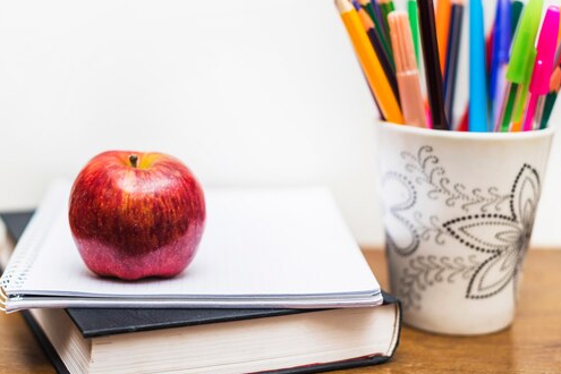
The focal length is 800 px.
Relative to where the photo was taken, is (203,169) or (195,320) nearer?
(195,320)

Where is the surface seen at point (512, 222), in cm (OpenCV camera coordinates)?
(18, 3, 61)

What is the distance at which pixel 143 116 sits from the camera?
801 mm

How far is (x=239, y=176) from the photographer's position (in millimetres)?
827

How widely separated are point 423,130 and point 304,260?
0.13m

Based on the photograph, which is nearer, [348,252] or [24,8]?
[348,252]

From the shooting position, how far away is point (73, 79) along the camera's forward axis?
2.59ft

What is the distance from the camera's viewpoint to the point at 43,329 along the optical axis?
1.97 ft

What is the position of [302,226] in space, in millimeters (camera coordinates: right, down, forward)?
(19, 34, 696)

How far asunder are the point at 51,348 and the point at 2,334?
64 mm

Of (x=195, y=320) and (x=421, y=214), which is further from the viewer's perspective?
(x=421, y=214)

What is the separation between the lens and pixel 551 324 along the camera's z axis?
0.67 m

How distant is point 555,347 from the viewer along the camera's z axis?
2.04ft

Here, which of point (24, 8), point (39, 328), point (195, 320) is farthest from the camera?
point (24, 8)

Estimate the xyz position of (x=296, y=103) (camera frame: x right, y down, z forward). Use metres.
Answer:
(0.02, -0.08, 0.81)

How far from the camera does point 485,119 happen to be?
63 cm

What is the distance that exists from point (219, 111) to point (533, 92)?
1.07 ft

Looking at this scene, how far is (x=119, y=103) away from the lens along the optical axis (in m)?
0.80

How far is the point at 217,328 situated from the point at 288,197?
26 centimetres

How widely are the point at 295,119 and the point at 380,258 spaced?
0.17 metres

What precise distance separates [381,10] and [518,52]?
116 millimetres

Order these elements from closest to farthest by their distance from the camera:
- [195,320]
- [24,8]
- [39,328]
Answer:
[195,320] → [39,328] → [24,8]

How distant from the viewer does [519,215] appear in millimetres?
615
